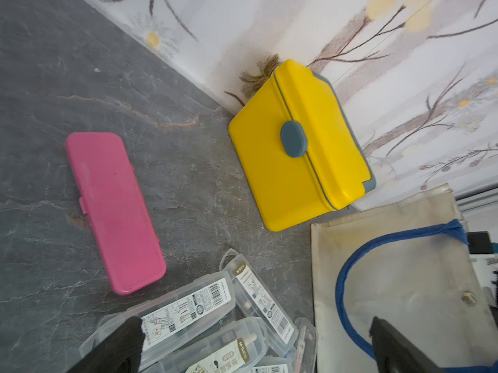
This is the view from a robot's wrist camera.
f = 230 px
the pink case at column 111, row 201 span:
15.3 cm
distance camera to the pink case at column 111, row 201:
21.9 cm
